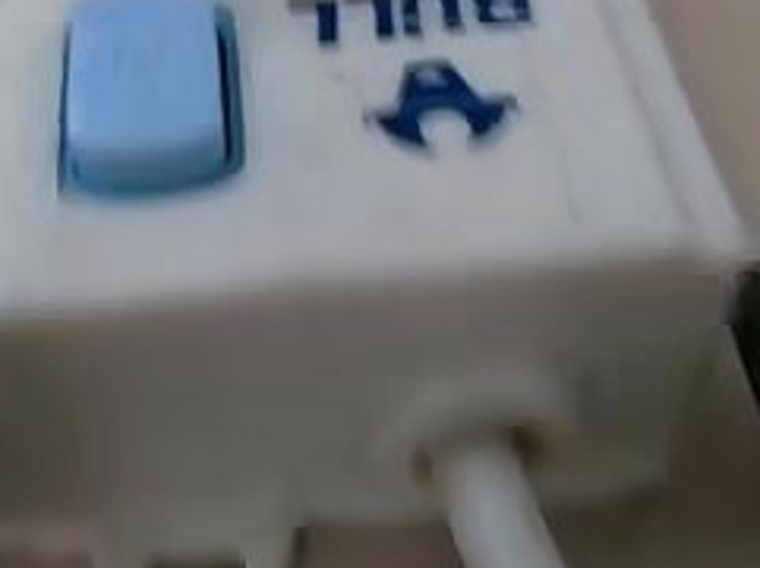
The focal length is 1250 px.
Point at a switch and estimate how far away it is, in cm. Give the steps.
Location: (149, 80)
Endpoints: (63, 93), (230, 89)
Size in pixels = √((230 − 63)² + (93 − 89)²) = 167 px
Physical size ≈ 1.2 cm
Distance = focal length × physical size / size in pixels = 1250 × 1.2 / 167 = 9.0 cm
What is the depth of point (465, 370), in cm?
8.5
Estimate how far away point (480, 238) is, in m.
0.08
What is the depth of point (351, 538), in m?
0.10
